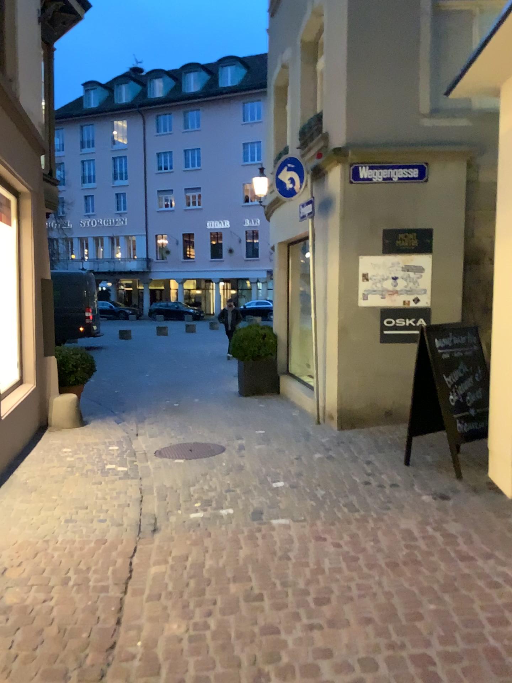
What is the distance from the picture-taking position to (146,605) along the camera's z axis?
8.82 ft

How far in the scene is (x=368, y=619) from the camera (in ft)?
8.14

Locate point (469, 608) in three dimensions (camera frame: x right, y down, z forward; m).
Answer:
(0.97, 1.24, 2.55)

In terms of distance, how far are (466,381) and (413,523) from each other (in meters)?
1.65

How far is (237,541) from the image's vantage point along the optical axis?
135 inches

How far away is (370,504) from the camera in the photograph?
397cm

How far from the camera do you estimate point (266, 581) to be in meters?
2.88

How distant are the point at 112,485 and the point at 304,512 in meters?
1.64

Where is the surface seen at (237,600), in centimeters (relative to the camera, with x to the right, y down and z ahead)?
(-8, 127, 269)

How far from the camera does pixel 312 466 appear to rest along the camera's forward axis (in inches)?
189

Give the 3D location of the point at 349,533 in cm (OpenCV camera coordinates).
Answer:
(58, 123, 347)

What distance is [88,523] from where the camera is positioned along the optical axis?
3.77 metres

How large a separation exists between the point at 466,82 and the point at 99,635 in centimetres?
422

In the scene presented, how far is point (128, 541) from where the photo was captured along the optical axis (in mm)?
3469

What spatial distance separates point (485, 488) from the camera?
4.25 m
